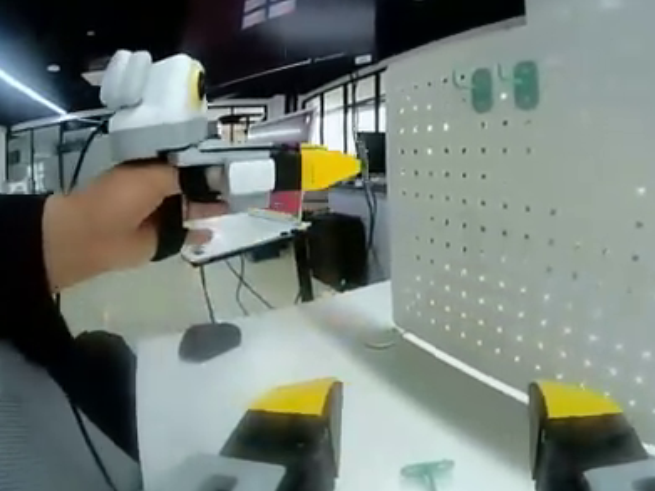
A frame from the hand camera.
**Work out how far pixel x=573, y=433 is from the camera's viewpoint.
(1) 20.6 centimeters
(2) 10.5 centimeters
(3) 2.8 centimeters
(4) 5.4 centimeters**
(4) 5.4 centimeters

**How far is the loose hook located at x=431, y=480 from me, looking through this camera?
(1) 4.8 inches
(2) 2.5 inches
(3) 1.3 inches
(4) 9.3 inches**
(4) 9.3 inches

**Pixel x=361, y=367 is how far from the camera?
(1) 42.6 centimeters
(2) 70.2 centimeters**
(1) 42.6 centimeters

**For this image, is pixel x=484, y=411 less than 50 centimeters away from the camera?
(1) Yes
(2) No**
(1) Yes

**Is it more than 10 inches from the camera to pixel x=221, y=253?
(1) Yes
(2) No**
(1) Yes

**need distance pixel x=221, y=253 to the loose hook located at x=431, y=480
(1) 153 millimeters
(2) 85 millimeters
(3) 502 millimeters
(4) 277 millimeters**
(3) 502 millimeters

